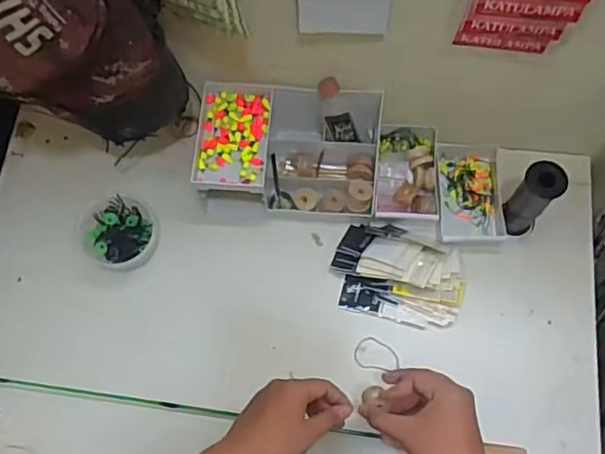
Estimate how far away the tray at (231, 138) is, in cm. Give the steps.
Endpoints: (241, 86), (229, 191)
True span ≈ 13.3 cm
Span in pixels = √((241 − 229)² + (191 − 86)²) = 106 px
Focal length ≈ 580 px
Distance from the camera = focal length × true span / span in pixels = 580 × 13.3 / 106 = 72.8 cm
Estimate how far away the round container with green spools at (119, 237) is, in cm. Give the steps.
Endpoints: (81, 231), (158, 231)
True span ≈ 10.3 cm
Span in pixels = 158 − 81 = 77 px
Distance from the camera = focal length × true span / span in pixels = 580 × 10.3 / 77 = 77.6 cm
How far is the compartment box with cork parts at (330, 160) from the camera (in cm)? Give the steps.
Endpoints: (317, 90), (317, 214)
True span ≈ 16.5 cm
Span in pixels = 214 − 90 = 124 px
Distance from the camera = focal length × true span / span in pixels = 580 × 16.5 / 124 = 77.2 cm
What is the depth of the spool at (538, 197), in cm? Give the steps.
Endpoints: (563, 168), (505, 230)
True span ≈ 10.7 cm
Span in pixels = √((563 − 505)² + (230 − 168)²) = 85 px
Distance from the camera = focal length × true span / span in pixels = 580 × 10.7 / 85 = 73.0 cm
